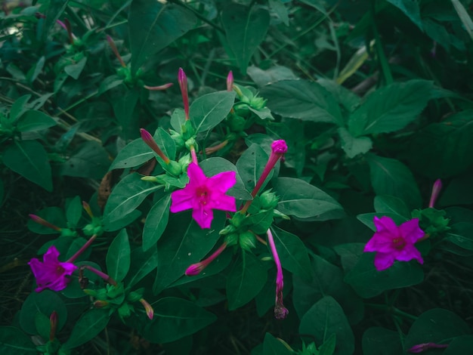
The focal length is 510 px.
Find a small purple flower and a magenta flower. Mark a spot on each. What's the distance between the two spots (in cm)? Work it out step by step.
Small purple flower: at (394, 242), depth ≈ 24.4 cm
Magenta flower: at (205, 195), depth ≈ 20.5 cm
Difference across the image ≈ 9.2 cm
Depth difference = 24.4 - 20.5 = 3.9 cm
Total distance = √(difference across the image² + depth difference²) = √(9.2² + 3.9²) = 10.0 cm
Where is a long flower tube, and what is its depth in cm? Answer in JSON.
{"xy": [279, 280], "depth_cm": 22.2}
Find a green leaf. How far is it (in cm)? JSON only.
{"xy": [391, 108], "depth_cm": 30.5}
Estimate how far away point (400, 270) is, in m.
0.258
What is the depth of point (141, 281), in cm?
26.9
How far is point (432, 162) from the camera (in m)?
0.318
